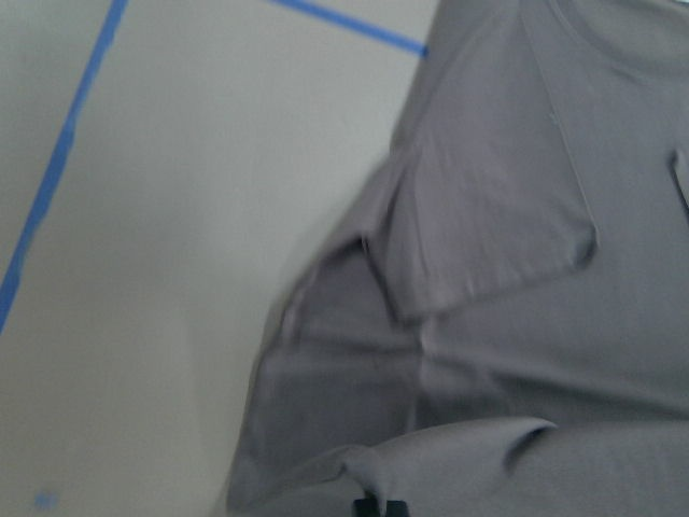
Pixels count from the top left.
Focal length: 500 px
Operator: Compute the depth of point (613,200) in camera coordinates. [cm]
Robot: 38.9 cm.
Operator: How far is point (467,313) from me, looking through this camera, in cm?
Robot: 35.5 cm.
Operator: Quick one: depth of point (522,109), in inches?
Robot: 15.1 in.
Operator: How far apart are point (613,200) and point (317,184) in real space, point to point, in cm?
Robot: 23.2 cm.
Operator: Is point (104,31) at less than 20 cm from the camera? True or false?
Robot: False.
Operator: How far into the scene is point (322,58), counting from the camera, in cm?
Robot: 36.1 cm.
